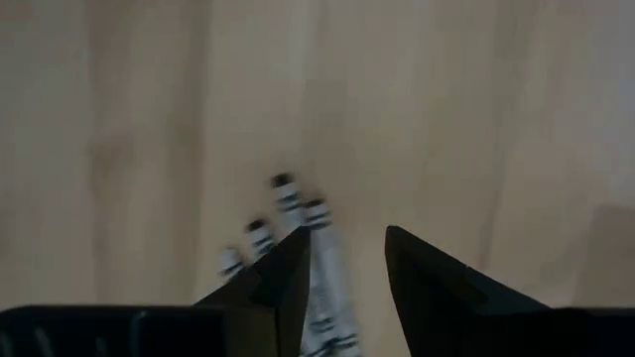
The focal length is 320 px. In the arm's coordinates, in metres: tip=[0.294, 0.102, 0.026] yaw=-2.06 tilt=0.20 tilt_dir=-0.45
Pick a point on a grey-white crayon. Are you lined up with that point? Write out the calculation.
Grey-white crayon: pixel (324, 242)
Where the gripper would land: (344, 208)
Gap right in the picture ~ -0.009 m
Gap up in the picture ~ -0.014 m
Picture right, in the arm's axes = (cos(yaw), sin(yaw)) = (cos(-2.06), sin(-2.06)) = (-0.470, -0.883)
Picture up, in the arm's axes = (-sin(yaw), cos(yaw)) = (0.883, -0.470)
Move = gap right * picture right + gap up * picture up = -0.009 * (-0.470, -0.883) + (-0.014) * (0.883, -0.470) = (-0.008, 0.015) m
Goal = tip + move = (0.294, 0.102) + (-0.008, 0.015) = (0.286, 0.117) m
Length of the move = sqrt((-0.008)**2 + 0.015**2) = 0.017 m
Lined up (within 0.02 m)? 0.017 < 0.02, so yes
